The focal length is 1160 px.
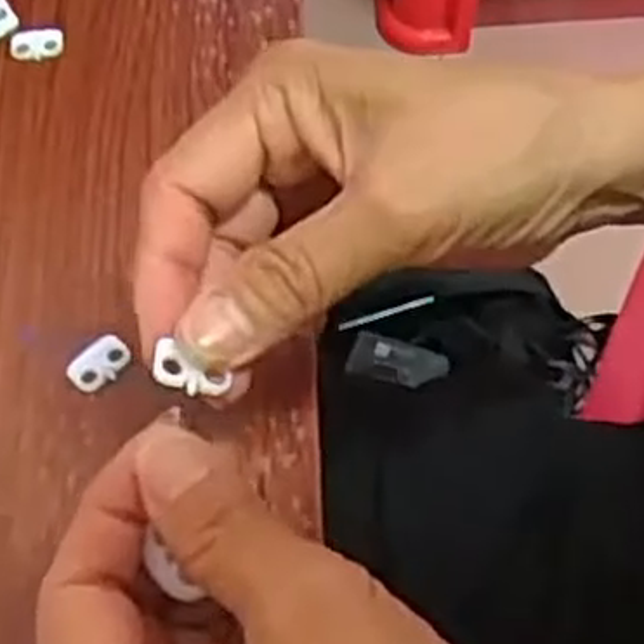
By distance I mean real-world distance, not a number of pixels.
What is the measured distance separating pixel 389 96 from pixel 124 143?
168 mm

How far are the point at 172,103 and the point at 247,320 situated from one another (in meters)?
0.18

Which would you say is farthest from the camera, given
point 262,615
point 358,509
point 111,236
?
point 358,509

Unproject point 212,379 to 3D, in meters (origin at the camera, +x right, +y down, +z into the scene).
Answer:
(-0.025, 0.013, 0.276)

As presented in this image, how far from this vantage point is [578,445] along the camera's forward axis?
472 millimetres

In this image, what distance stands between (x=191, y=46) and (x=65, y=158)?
0.07m

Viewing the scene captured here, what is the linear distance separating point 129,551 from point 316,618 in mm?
55

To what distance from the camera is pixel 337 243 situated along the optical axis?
0.27 metres

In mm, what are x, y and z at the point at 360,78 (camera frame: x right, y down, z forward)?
(9, -60, 283)

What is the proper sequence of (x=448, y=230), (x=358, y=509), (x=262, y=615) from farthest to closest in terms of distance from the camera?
(x=358, y=509)
(x=448, y=230)
(x=262, y=615)

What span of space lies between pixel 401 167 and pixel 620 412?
0.822ft

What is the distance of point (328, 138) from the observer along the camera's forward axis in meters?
0.28

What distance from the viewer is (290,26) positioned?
452 mm

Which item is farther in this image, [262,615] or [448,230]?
[448,230]

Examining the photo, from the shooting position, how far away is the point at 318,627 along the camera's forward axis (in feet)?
0.73

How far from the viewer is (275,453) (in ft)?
1.17

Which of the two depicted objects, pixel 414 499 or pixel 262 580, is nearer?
pixel 262 580

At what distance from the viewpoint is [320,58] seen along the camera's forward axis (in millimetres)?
284

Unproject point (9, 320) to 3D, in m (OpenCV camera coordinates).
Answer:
(-0.100, -0.001, 0.386)

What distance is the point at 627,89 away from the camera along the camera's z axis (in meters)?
0.29

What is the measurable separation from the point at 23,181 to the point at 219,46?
0.09 meters

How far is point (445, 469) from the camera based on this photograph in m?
0.47
